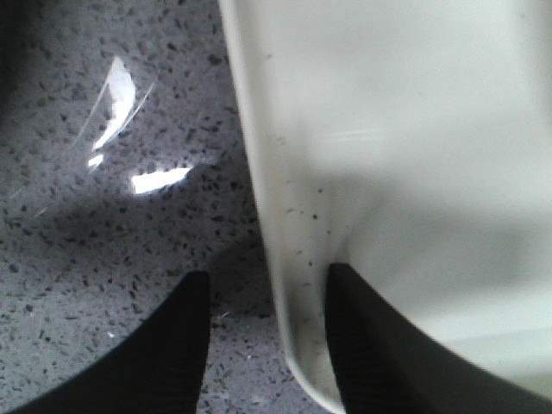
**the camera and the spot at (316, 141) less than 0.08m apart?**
nope

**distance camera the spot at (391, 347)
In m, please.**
0.078

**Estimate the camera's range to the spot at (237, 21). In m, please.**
0.098

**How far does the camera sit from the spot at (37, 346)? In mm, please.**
129

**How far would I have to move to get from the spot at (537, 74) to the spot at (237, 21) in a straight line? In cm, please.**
7.2

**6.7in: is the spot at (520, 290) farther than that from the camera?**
nope

